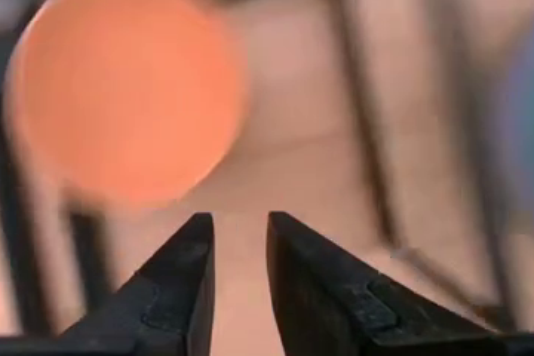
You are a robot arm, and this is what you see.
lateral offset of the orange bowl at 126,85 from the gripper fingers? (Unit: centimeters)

6.1 centimeters to the left to line up with the orange bowl at 126,85.

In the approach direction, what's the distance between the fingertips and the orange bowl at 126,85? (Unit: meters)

0.211 meters.

